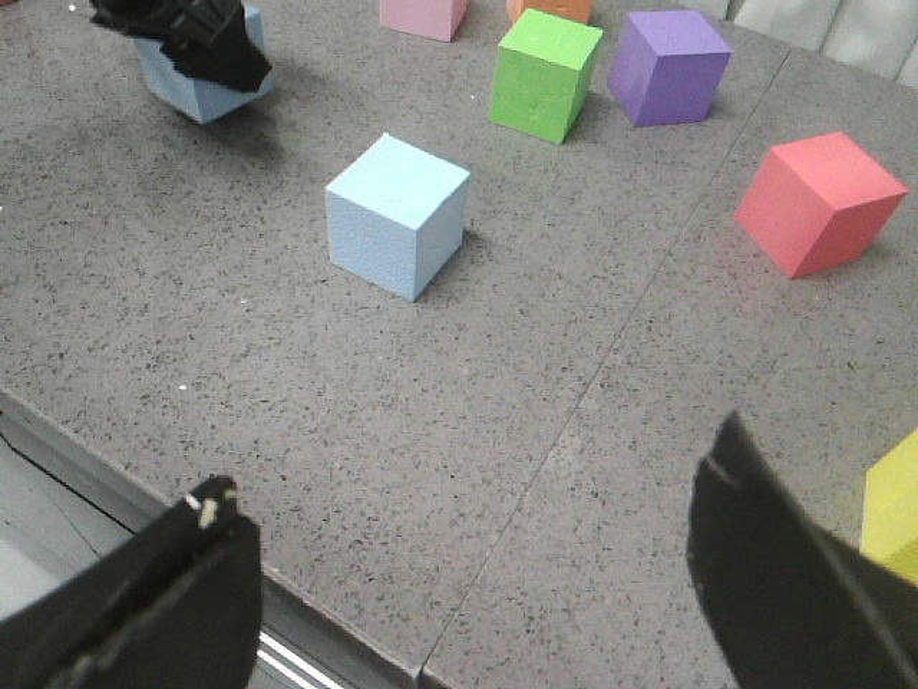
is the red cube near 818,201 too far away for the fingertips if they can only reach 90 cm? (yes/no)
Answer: no
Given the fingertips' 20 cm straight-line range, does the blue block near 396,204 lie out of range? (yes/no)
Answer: yes
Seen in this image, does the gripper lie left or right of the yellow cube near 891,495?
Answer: left
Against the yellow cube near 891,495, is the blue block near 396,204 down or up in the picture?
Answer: up
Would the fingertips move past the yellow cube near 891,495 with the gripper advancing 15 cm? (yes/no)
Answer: no
